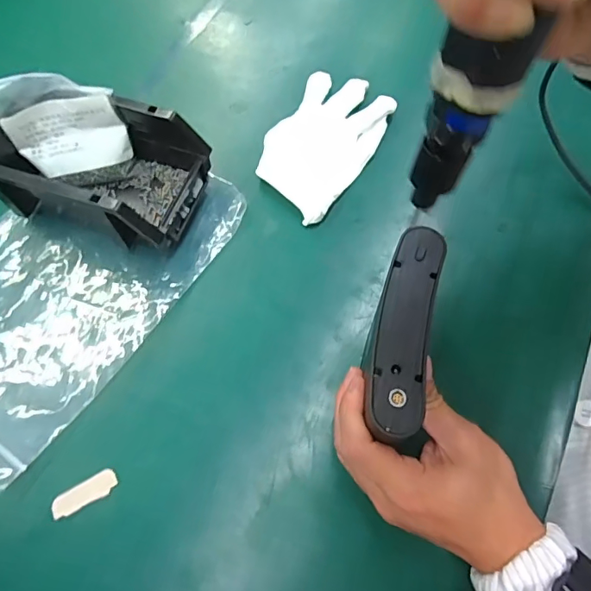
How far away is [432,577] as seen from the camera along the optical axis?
0.315m

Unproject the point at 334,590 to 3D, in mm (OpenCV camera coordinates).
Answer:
(26, 187, 320)

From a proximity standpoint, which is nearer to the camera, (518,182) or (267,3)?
(518,182)

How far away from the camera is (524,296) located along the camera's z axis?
0.394 metres

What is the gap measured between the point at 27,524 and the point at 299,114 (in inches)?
15.02

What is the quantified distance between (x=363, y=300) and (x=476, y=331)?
0.302 feet

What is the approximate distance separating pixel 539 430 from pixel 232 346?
235 mm

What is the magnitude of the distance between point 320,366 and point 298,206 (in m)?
0.141

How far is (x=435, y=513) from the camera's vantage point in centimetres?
26.7

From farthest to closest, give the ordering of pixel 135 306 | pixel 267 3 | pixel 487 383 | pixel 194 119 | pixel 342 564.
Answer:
pixel 267 3 > pixel 194 119 > pixel 135 306 > pixel 487 383 > pixel 342 564

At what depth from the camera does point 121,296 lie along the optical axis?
404 mm

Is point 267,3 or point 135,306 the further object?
point 267,3

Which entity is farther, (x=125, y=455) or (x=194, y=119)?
(x=194, y=119)

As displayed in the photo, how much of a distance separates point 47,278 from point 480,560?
14.71 inches

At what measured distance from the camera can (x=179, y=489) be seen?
1.132ft

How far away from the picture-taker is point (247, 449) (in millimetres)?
355

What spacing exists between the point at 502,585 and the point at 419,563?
0.211ft

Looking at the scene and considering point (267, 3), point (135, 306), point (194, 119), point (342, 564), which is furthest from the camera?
point (267, 3)

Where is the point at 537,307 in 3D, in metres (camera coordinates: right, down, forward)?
(0.201, 0.009, 0.391)

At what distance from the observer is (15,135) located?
40.3 cm

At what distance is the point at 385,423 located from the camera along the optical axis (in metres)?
0.253

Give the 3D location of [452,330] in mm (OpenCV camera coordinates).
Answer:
(123, 27, 374)

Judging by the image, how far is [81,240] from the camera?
42.6 centimetres
